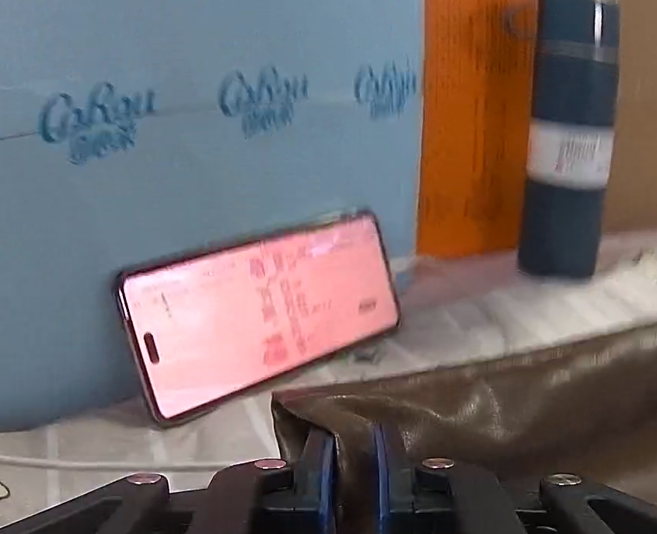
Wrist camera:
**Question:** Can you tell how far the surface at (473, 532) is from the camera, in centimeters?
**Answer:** 7.4 cm

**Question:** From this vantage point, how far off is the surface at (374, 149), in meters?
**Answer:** 0.338 m

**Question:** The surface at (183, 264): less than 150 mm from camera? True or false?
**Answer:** false

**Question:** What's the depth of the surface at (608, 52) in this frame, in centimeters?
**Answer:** 35.9 cm

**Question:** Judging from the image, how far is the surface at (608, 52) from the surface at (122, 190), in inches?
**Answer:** 13.1 in

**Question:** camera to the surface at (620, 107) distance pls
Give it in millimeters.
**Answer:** 493 mm

